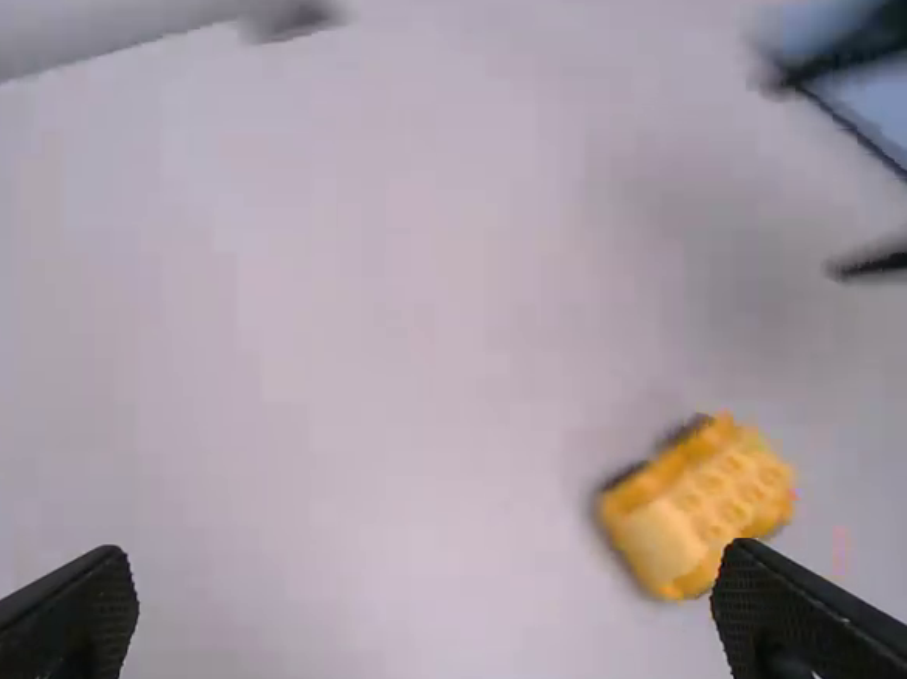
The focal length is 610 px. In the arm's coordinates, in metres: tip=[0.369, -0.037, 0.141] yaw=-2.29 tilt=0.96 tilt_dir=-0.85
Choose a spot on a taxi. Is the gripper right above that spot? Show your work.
Taxi: pixel (701, 504)
Spot straight below the gripper: (344, 643)
Error right in the picture ≈ 0.155 m
Error up in the picture ≈ 0.056 m
Picture right, in the arm's axes = (cos(yaw), sin(yaw)) = (cos(-2.29), sin(-2.29)) = (-0.659, -0.752)
Picture up, in the arm's axes = (-sin(yaw), cos(yaw)) = (0.752, -0.659)
Move = error right × picture right + error up × picture up = 0.155 × (-0.659, -0.752) + 0.056 × (0.752, -0.659) = (-0.060, -0.153) m
New position = tip + move = (0.369, -0.037) + (-0.060, -0.153) = (0.309, -0.190) m
Distance to move = √((-0.060)² + (-0.153)²) = 0.164 m
Lined up (within 0.02 m)? 0.164 ≥ 0.02, so no
